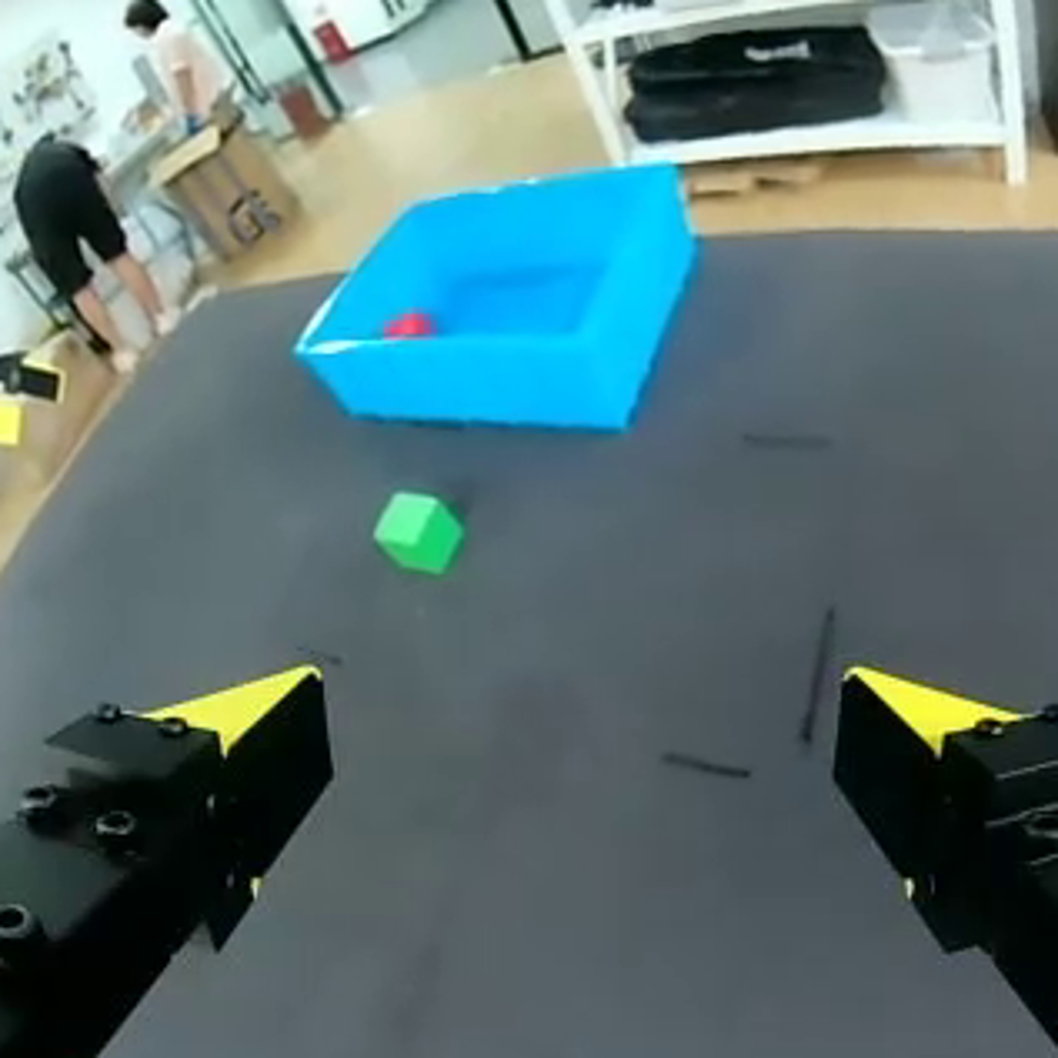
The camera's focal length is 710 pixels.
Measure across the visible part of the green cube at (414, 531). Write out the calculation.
Physical size ≈ 4.9 cm
Edges: (375, 521), (462, 543)
Apparent size = √((462 − 375)² + (543 − 521)²) = 90 px
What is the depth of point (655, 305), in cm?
40.5
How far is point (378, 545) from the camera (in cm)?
39.5
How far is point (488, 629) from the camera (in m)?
0.333
